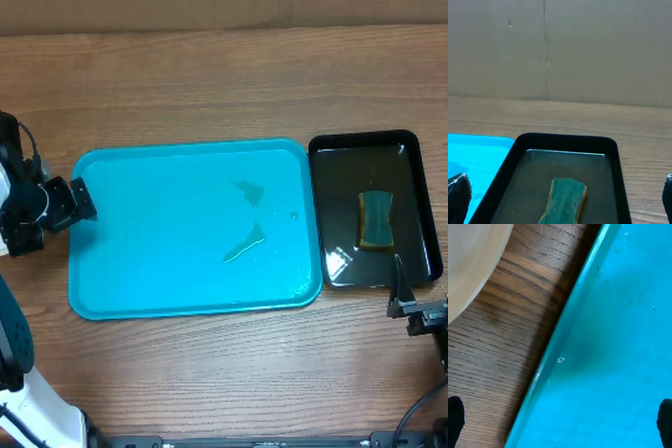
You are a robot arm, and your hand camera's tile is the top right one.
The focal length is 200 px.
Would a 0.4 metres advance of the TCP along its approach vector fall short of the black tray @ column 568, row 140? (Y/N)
N
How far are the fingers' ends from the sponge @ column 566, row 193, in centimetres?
It's 20.0 centimetres.
